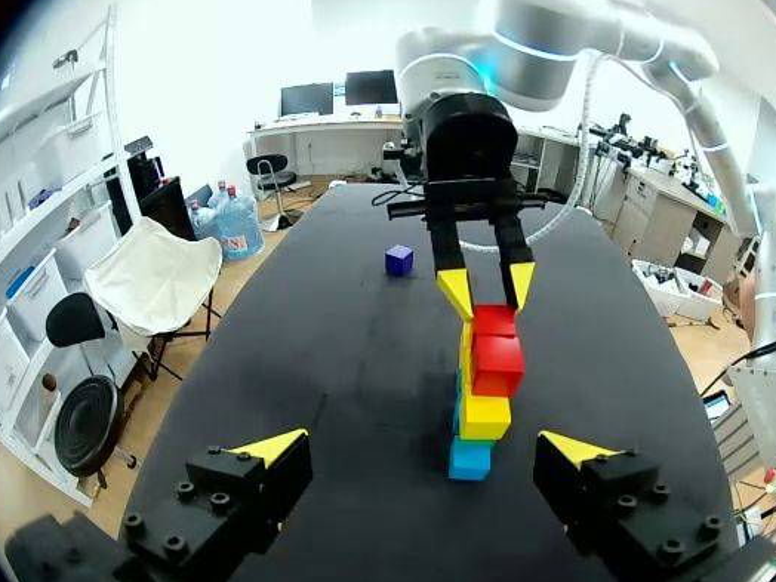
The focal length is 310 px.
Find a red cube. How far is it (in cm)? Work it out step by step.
Pixel: (498, 356)
Edge pixels: (495, 395), (499, 336)
Span in the image = √((499 - 495)² + (395 - 336)²) = 59 px
True span ≈ 4.0 cm
Distance from the camera = focal length · true span / span in the image = 310 · 4.0 / 59 = 21.0 cm
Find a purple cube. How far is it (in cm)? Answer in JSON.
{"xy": [399, 256], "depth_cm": 43.9}
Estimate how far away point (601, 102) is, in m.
2.003
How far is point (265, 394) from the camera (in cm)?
29.7
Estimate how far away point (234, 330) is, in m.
0.360
